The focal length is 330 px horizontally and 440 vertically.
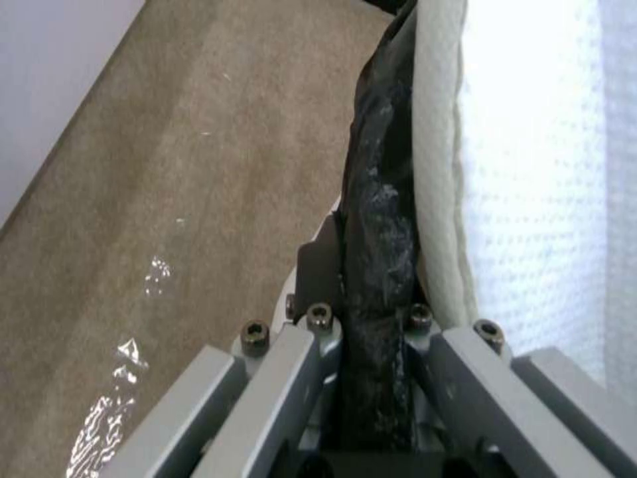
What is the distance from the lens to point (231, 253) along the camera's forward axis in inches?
21.47

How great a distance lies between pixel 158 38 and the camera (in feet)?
2.229

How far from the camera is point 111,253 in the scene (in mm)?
495

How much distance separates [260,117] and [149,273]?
1.046 ft

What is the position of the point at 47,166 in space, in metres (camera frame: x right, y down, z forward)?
(-0.434, -0.090, 0.515)

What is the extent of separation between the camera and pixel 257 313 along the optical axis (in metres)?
0.519

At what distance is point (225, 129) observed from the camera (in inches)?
25.01

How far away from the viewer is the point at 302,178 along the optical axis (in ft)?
2.100

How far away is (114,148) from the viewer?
560mm

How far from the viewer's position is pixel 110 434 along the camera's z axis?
41.3 cm

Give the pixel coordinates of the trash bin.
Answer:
[378,219]

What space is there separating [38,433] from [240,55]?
2.006ft

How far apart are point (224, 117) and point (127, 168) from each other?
0.630 ft

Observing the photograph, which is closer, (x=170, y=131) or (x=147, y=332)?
(x=147, y=332)

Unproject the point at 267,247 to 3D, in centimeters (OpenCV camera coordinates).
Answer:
(-8.7, 1.0, 56.5)

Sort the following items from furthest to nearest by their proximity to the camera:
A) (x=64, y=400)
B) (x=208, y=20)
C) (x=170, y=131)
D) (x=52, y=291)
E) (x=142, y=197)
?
(x=208, y=20), (x=170, y=131), (x=142, y=197), (x=52, y=291), (x=64, y=400)

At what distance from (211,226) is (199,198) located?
0.047 meters

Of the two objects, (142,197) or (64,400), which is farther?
(142,197)
